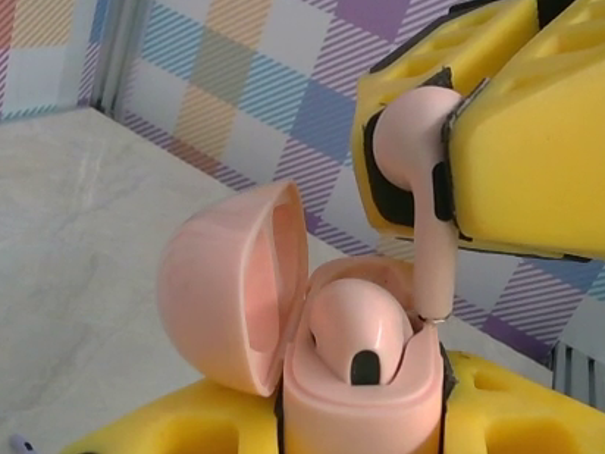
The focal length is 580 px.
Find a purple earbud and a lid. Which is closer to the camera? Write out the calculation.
Purple earbud: at (19, 444), depth: about 35.8 cm
Lid: at (235, 266), depth: about 6.5 cm
Comparison: 6.5 < 35.8
Answer: lid
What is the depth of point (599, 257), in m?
0.080
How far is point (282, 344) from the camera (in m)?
0.076
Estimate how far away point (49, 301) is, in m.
0.477
